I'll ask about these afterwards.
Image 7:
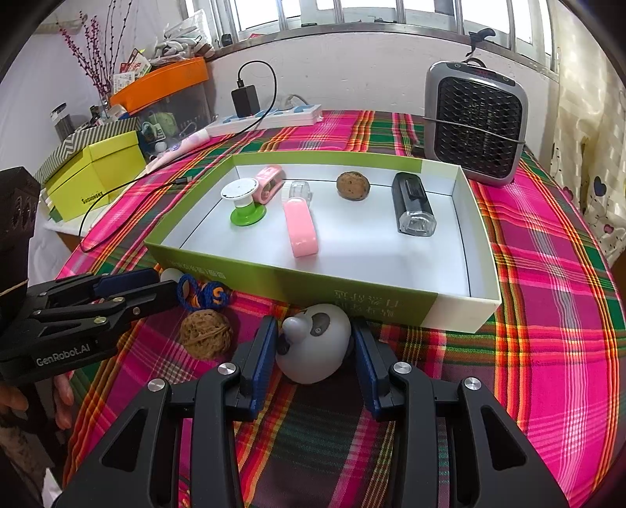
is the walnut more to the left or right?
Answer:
Left
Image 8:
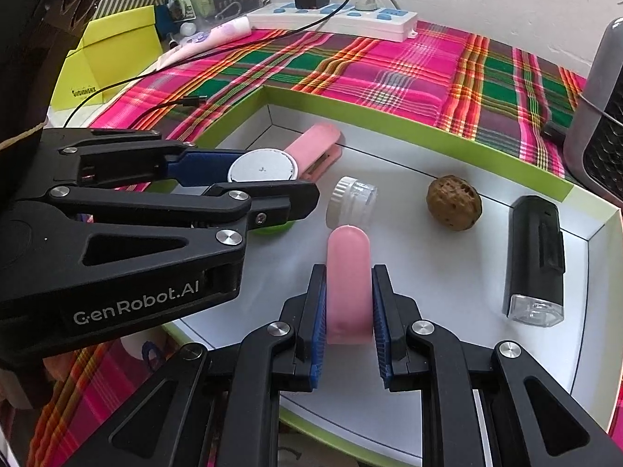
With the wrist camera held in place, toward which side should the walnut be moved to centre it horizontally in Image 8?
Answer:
Left
